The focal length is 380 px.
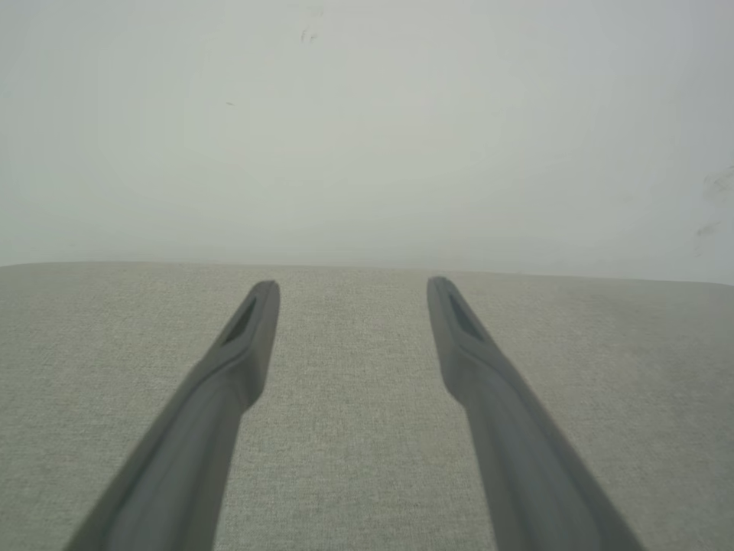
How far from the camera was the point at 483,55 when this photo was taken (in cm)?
51.8

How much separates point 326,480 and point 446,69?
53.0cm

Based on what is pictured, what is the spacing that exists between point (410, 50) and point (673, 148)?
0.48 meters

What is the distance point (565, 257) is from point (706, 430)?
1.529ft

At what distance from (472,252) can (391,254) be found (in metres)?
0.14

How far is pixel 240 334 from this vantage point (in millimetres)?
89

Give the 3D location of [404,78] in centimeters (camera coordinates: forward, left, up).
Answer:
(52.4, -5.3, 28.2)

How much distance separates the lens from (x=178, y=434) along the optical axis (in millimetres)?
63

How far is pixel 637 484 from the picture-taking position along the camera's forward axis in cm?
23.1

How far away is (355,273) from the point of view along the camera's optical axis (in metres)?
0.46

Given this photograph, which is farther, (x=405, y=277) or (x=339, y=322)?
(x=405, y=277)

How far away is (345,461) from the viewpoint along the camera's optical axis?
9.15 inches

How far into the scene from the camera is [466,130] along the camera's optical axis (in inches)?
22.33

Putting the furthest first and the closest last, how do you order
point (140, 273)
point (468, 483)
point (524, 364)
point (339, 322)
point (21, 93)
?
point (21, 93) > point (140, 273) > point (339, 322) > point (524, 364) > point (468, 483)

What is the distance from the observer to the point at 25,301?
1.172 feet

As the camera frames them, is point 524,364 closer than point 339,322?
Yes

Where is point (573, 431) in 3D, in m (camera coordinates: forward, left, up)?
(0.262, -0.144, -0.109)

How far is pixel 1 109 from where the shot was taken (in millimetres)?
503

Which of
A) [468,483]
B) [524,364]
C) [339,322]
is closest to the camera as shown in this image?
[468,483]

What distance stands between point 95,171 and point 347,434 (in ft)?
1.86

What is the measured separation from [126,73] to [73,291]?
31.7 centimetres

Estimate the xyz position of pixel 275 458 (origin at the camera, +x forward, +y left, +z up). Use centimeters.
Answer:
(23.1, 5.6, -11.1)

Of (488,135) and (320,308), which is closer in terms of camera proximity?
(320,308)
